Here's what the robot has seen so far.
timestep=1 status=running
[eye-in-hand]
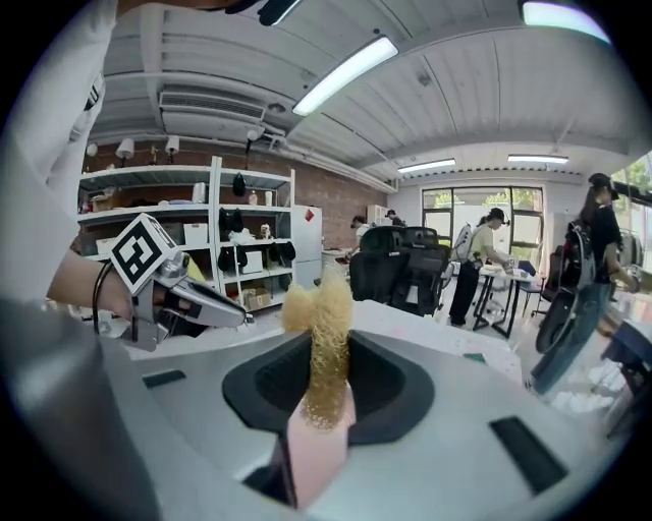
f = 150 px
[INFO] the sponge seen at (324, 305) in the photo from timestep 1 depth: 0.1 m.
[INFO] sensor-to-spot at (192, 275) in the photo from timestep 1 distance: 1.2 m.
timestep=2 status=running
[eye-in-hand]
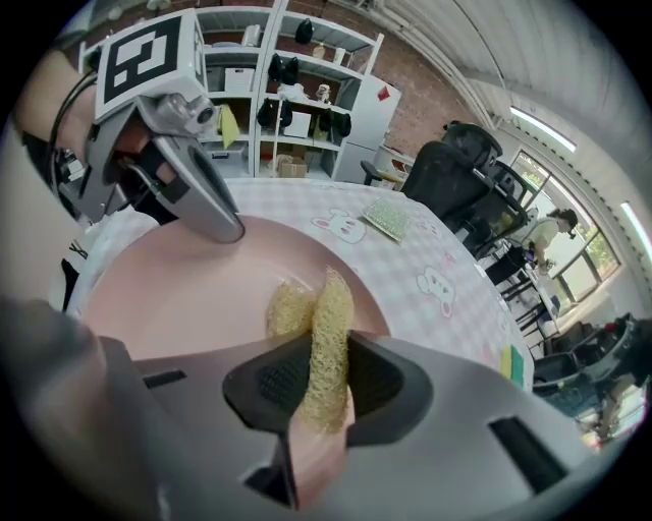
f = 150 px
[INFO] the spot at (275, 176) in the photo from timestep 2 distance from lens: 1.5 m.
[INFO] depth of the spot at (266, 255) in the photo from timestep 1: 2.0 m.
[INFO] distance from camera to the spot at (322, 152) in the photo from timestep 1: 2.8 m.
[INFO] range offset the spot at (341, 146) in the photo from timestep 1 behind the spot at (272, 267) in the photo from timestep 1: 0.6 m.
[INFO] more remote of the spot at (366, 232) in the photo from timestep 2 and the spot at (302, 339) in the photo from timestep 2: The spot at (366, 232) in the photo from timestep 2.
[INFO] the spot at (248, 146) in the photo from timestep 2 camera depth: 1.2 m.
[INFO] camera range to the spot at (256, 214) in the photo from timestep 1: 2.1 m.
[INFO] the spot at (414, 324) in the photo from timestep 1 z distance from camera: 0.5 m.
